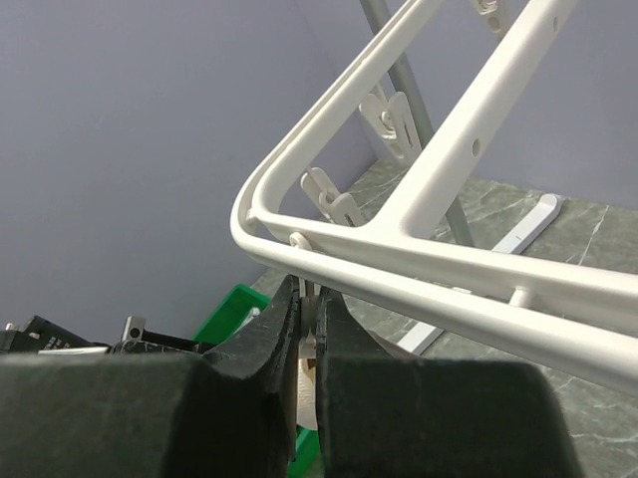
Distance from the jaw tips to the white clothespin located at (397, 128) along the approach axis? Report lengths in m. Roughly 0.109 meters
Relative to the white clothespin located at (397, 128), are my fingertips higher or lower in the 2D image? Lower
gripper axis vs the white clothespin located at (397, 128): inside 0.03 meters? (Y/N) N
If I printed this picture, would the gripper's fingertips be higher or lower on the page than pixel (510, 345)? Higher
